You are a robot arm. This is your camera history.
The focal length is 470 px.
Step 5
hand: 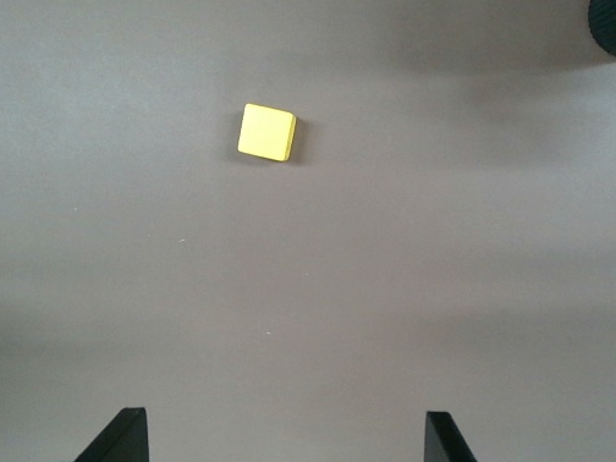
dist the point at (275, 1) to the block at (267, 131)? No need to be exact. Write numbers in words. Fifteen centimetres.
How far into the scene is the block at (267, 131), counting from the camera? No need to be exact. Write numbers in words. Forty-nine centimetres.
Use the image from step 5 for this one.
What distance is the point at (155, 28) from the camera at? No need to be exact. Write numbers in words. Fifty-three centimetres.
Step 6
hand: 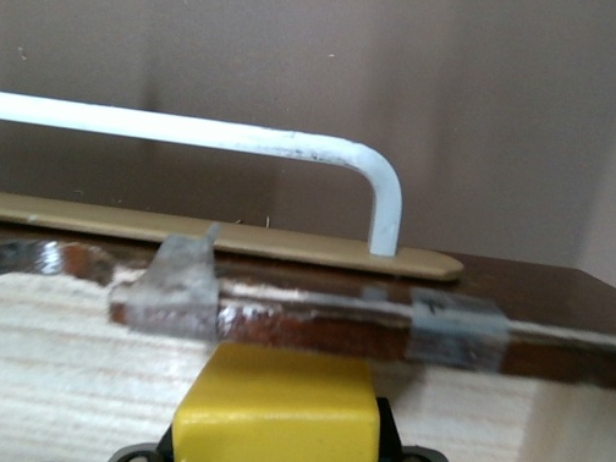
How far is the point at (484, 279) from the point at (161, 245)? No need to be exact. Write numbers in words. Nine centimetres.
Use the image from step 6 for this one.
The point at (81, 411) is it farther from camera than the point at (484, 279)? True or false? True.
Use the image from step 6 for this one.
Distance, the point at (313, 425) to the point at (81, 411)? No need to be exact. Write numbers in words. Thirteen centimetres.
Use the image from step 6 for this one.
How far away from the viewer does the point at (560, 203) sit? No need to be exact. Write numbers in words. Twenty-seven centimetres.
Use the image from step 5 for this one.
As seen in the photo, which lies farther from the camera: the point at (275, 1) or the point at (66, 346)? The point at (66, 346).
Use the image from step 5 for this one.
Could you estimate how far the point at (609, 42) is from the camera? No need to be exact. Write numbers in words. Forty-nine centimetres.
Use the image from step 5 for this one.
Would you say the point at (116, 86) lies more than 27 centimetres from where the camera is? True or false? True.
